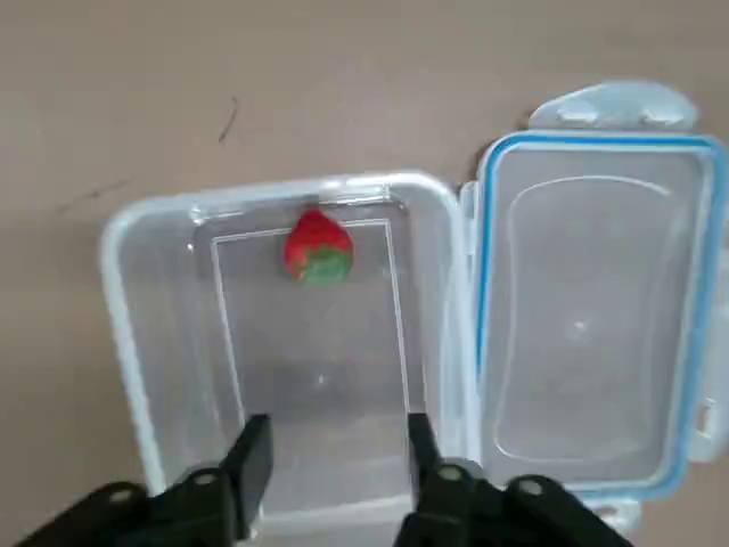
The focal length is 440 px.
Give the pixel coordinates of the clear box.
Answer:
[123,320]

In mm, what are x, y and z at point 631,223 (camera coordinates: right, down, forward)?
(138, -27, 227)

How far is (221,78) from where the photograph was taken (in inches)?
8.04

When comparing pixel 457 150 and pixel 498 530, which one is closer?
pixel 498 530

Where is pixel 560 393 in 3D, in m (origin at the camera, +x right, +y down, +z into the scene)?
(0.108, 0.066, 0.244)

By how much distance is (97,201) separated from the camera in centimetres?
21.1

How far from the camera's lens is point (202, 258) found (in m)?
0.22

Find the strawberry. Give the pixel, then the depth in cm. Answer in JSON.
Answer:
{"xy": [317, 244], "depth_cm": 18.9}

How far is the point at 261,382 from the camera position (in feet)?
0.76

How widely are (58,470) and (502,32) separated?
320 mm

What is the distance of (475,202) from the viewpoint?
0.704ft

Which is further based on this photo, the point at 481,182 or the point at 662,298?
the point at 662,298

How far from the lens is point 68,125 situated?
0.669ft

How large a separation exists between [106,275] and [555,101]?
0.20 metres

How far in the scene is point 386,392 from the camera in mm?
237

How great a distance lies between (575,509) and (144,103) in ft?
0.74

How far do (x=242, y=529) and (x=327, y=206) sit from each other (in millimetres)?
142

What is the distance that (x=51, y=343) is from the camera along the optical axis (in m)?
0.22

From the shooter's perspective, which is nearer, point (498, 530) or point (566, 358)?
point (498, 530)
